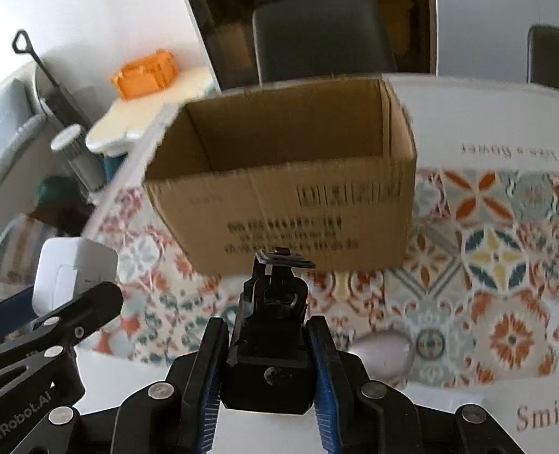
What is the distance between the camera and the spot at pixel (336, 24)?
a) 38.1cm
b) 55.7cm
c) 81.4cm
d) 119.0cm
c
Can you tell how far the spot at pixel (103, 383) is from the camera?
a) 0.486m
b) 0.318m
b
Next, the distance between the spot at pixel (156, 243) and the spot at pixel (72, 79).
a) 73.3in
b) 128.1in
a
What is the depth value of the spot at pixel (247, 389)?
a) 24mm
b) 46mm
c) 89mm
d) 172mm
c
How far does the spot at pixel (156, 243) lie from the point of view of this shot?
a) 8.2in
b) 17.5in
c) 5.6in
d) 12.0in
b
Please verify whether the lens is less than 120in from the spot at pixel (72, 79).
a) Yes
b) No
a
